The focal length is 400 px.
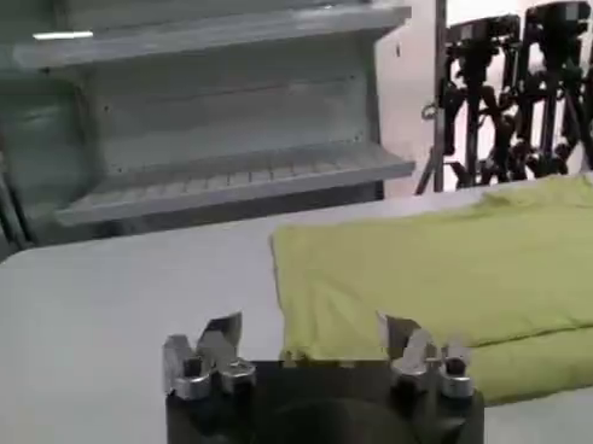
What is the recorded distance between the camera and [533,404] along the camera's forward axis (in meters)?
0.22

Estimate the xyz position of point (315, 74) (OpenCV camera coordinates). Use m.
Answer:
(0.061, -0.474, 1.282)

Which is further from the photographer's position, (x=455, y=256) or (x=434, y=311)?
(x=455, y=256)

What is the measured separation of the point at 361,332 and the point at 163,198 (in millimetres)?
802

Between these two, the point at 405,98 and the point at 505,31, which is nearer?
the point at 505,31

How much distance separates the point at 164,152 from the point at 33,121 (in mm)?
408

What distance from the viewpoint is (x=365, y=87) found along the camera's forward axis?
4.320ft

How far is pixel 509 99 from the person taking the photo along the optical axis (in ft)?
3.42

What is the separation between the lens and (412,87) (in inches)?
53.61

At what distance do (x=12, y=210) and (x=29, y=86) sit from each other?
324mm

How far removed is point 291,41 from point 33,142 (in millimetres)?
780

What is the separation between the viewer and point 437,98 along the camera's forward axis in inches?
35.19

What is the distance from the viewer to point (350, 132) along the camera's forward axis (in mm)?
1356

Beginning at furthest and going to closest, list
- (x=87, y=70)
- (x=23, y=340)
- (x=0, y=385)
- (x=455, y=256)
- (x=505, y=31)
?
(x=87, y=70)
(x=505, y=31)
(x=455, y=256)
(x=23, y=340)
(x=0, y=385)

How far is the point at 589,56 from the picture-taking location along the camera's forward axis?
1370 mm

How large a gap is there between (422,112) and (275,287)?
1.14 metres

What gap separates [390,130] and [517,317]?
45.61 inches

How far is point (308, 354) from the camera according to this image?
28.1 centimetres

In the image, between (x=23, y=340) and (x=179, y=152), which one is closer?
(x=23, y=340)

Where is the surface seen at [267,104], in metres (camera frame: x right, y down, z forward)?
(-0.095, -0.380, 1.291)

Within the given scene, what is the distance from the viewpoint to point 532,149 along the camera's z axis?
1213 mm

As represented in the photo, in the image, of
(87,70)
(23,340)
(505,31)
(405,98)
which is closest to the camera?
(23,340)

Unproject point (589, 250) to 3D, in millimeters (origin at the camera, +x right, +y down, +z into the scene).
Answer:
(278, 27, 381)
